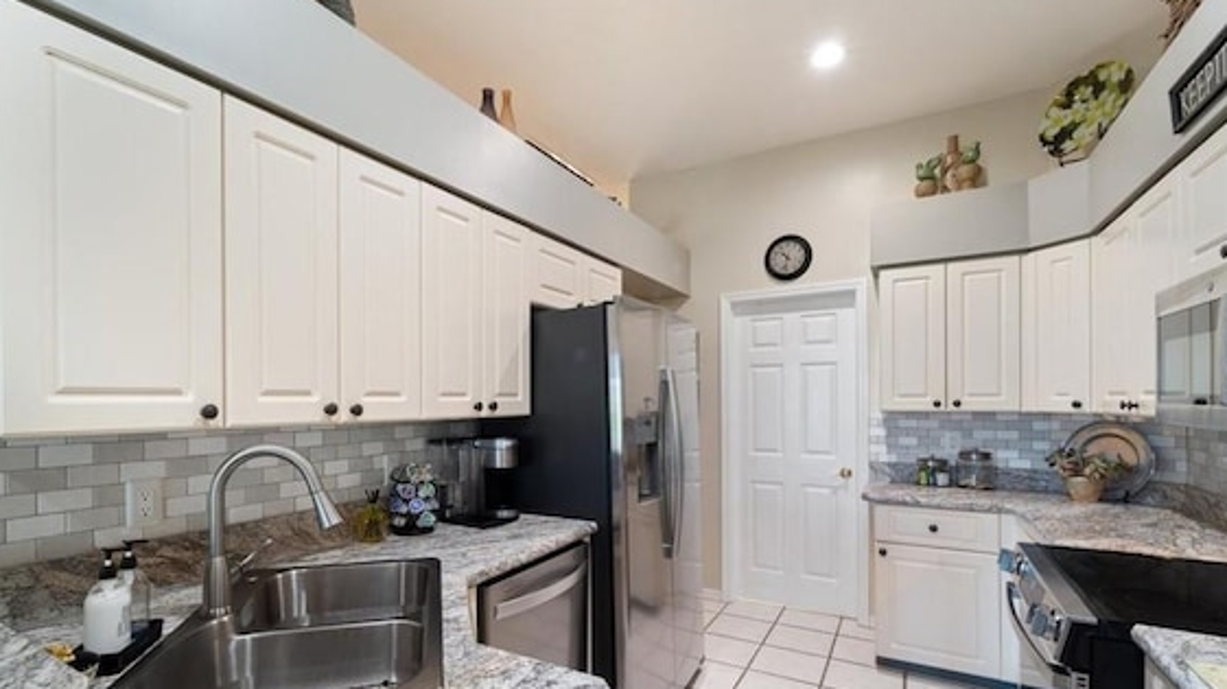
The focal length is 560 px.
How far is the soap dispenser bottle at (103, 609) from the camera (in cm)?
104.9
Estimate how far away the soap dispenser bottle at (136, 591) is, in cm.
121.7
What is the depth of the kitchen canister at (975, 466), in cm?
299.2
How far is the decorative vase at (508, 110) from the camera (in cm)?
244.5
